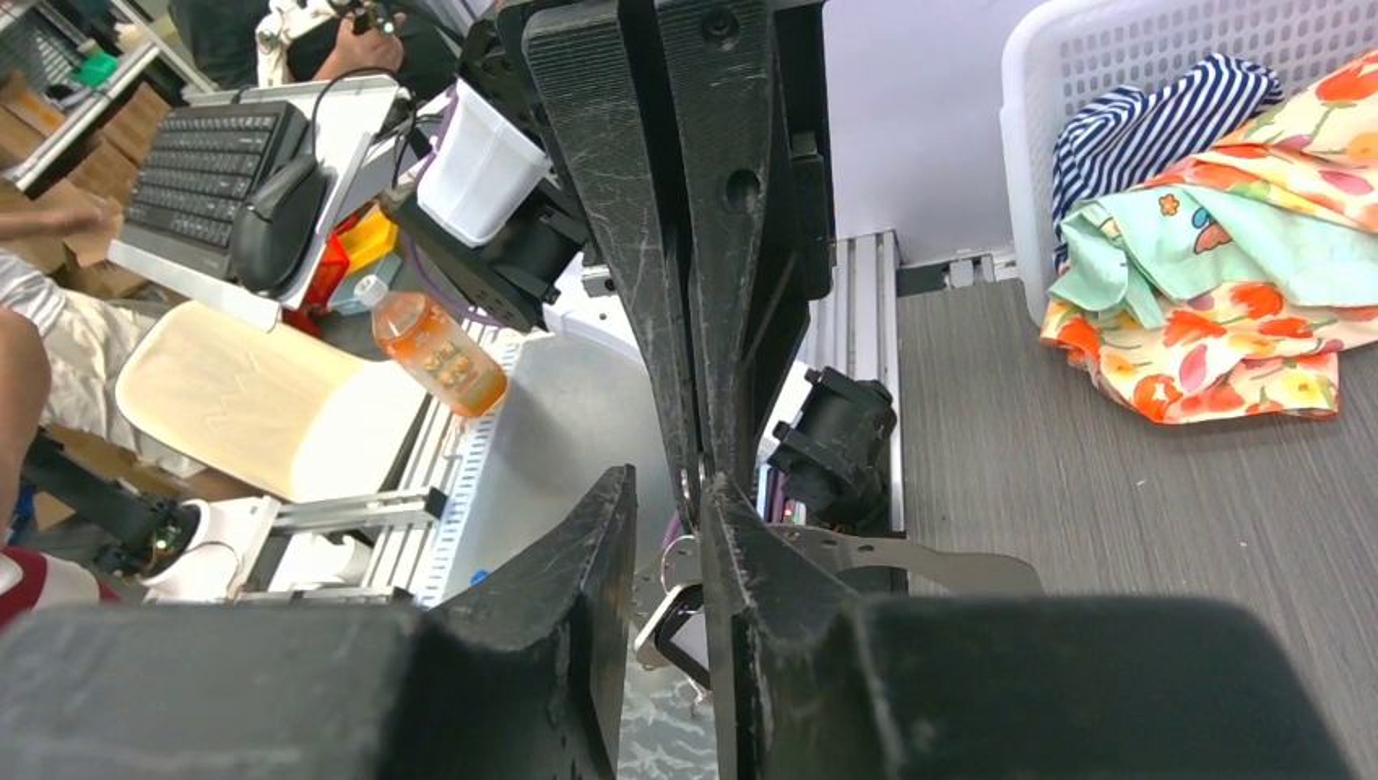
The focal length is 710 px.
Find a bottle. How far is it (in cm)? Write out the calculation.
Location: (423, 340)
Opposite edges: (363, 280), (491, 407)
Size in pixels = √((491 − 363)² + (407 − 280)²) = 180 px
True size ≈ 20.2 cm
Depth = focal length × true size / size in pixels = 710 × 20.2 / 180 = 79.7 cm
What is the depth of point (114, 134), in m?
2.995
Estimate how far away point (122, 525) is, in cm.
78.3
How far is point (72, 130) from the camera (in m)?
2.876
